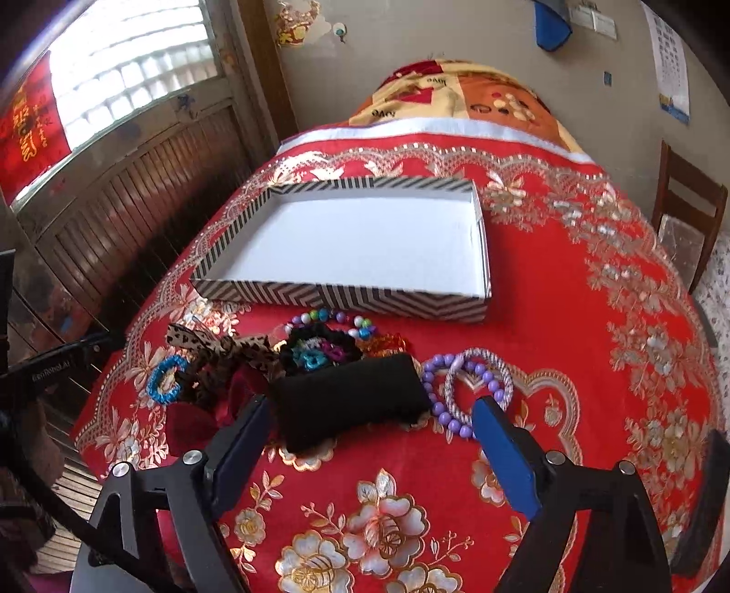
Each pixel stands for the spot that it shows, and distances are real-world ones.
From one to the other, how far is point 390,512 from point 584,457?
15.4cm

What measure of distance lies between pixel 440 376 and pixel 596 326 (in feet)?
0.579

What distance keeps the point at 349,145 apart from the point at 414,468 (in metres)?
0.558

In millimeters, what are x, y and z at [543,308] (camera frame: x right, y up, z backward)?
(173, 15, -239)

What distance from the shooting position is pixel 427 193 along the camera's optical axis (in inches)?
14.51

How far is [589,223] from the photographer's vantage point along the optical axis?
1.018ft

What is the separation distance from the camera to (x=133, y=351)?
293 millimetres

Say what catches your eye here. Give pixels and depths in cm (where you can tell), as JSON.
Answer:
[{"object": "patterned blanket", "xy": [456, 96], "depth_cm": 47.9}, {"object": "leopard bow", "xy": [219, 347]}, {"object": "chair", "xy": [689, 215]}, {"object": "wooden slatted wall", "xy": [137, 219], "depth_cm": 39.8}, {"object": "multicoloured bead bracelet", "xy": [327, 315]}, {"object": "black scrunchie", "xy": [315, 351], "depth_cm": 22.6}]

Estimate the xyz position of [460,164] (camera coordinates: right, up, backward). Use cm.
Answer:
(16.1, 27.8, -41.5)

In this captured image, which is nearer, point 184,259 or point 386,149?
point 184,259

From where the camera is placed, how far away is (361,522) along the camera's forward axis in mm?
157

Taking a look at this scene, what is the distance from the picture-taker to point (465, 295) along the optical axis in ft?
0.697

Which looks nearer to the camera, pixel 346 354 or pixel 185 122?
pixel 346 354

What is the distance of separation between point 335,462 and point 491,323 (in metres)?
0.178

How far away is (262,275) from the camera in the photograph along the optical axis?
32.2 centimetres

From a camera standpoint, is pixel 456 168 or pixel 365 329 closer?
pixel 365 329

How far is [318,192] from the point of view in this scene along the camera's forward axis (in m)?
0.407

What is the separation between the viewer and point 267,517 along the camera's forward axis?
16.4cm
